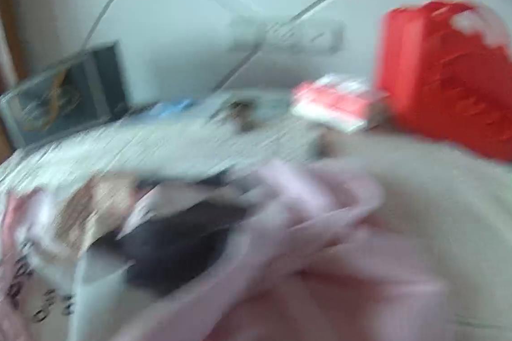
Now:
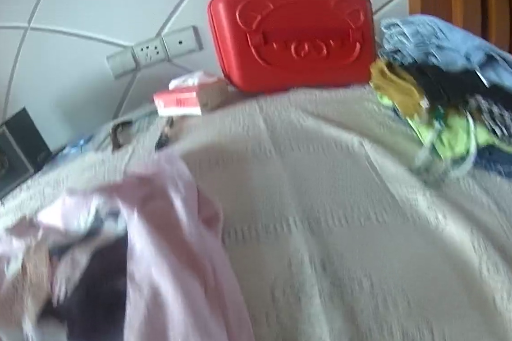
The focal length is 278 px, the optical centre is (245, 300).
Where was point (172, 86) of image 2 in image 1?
[323, 82]
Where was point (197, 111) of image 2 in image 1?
[354, 125]
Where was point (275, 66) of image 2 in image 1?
[445, 113]
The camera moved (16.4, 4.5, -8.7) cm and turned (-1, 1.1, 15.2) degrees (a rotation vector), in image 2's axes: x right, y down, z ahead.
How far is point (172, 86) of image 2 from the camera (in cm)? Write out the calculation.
Same point in image 1: (323, 82)
Lens distortion: too large to triangulate
Estimated depth ≈ 40.5 cm
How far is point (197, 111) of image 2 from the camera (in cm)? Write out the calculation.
Same point in image 1: (354, 125)
Lens distortion: too large to triangulate
Estimated depth ≈ 39.9 cm
